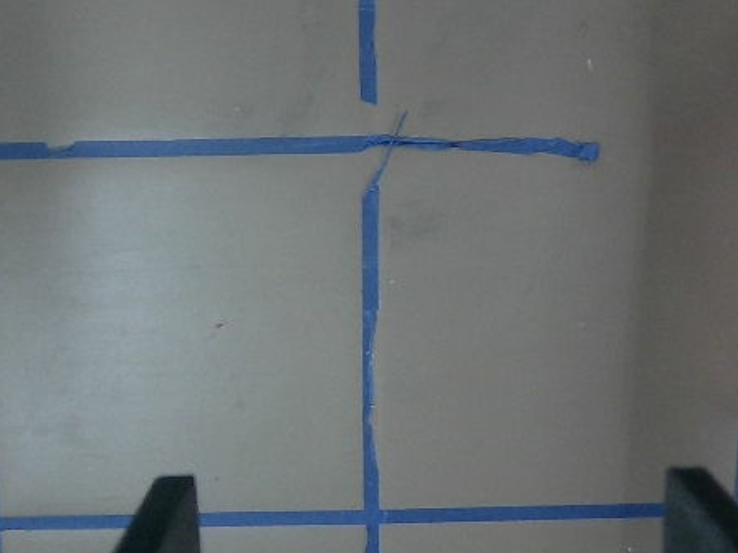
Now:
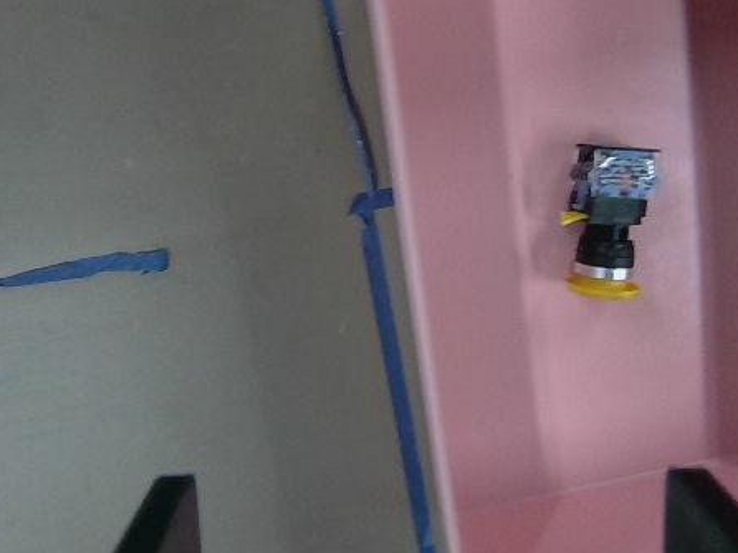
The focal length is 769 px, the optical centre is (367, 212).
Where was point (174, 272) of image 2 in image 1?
[600, 164]
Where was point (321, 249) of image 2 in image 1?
[727, 169]
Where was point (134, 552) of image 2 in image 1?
on the gripper
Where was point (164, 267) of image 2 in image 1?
[593, 159]
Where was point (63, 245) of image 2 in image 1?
[517, 123]
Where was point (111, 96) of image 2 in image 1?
[590, 6]
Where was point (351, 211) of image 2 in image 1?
out of view
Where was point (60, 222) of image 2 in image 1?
[519, 103]
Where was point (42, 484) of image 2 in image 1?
[441, 326]
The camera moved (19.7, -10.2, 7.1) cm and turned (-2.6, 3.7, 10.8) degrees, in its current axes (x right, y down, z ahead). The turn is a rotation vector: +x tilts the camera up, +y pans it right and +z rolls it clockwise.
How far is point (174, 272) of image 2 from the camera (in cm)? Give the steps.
Same point in image 1: (600, 164)
Lens distortion: small
Without the rotation = (600, 164) rotated by (2.6, -3.7, -10.8) degrees = (532, 92)
Parallax in x = 532 - 174 = 358 px
Pixels from centre = 532 - 367 = 165 px
Depth = (focal length * move right - pixels from centre * move ahead) / parallax = (769 * 19.7 - 165 * 7.1) / 358 = (15149.3 - 1171.5) / 358 = 13977.8 / 358 = 39.0 cm
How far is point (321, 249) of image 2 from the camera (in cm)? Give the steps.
Same point in image 1: (727, 169)
Lens distortion: small
Without the rotation = (727, 169) rotated by (2.6, -3.7, -10.8) degrees = (653, 75)
Parallax in x = 653 - 321 = 332 px
Pixels from centre = 653 - 367 = 286 px
Depth = (focal length * move right - pixels from centre * move ahead) / parallax = (769 * 19.7 - 286 * 7.1) / 332 = (15149.3 - 2030.6) / 332 = 13118.7 / 332 = 39.5 cm
